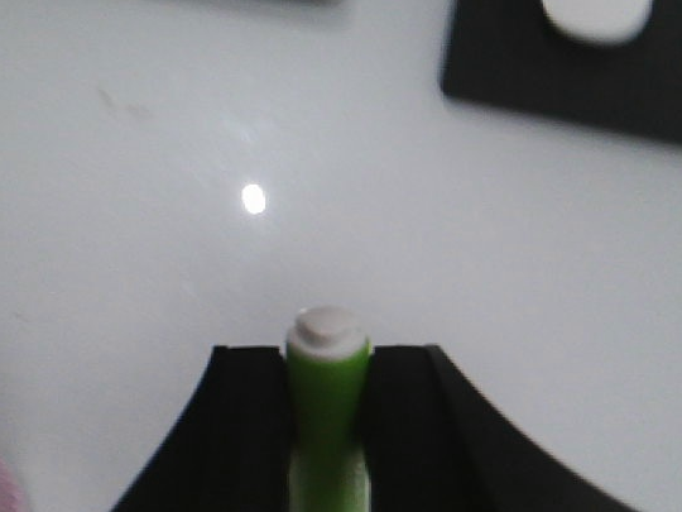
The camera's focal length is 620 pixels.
greater camera distance (the spot at x=321, y=439, the spot at x=403, y=76)	spot at x=403, y=76
depth to the spot at x=677, y=412 (mm)	266
the spot at x=41, y=216 camera distance (mm)	296
camera-to-spot at x=177, y=252 distance (mm)	290
the spot at x=145, y=1 z-depth (mm)	343
distance camera to the spot at x=580, y=451 (mm)	260
direct distance the spot at x=177, y=252–the spot at x=41, y=216 (mm)	70
